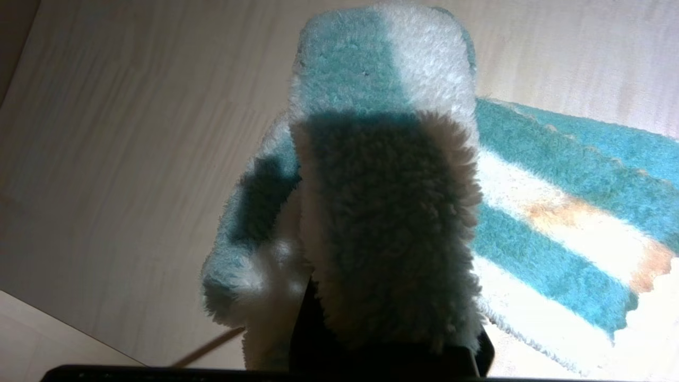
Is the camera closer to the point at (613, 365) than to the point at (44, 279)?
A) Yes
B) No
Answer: A
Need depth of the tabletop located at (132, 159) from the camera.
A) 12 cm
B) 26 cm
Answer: B
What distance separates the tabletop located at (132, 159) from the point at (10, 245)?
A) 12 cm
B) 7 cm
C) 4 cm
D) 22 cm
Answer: A
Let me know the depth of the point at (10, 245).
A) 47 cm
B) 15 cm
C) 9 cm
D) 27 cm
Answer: D
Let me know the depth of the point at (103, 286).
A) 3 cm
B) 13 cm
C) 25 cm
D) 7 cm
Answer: C
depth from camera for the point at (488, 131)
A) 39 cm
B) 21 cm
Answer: B
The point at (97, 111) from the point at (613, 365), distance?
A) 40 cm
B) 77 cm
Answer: A
